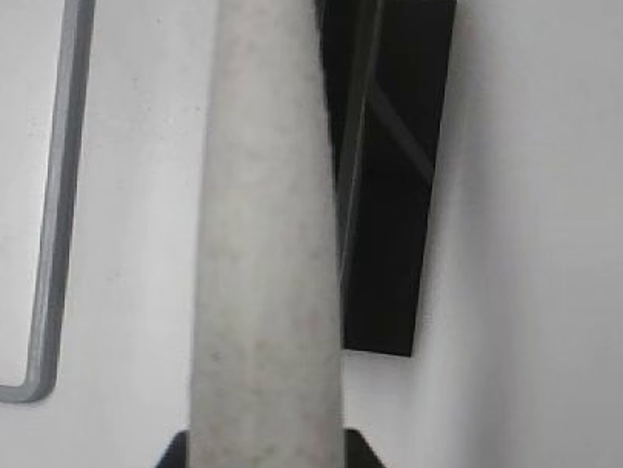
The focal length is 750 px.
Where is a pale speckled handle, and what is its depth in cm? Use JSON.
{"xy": [265, 442], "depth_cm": 8.1}
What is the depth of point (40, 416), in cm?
36.0
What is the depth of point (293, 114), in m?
0.088
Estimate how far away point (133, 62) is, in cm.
35.0
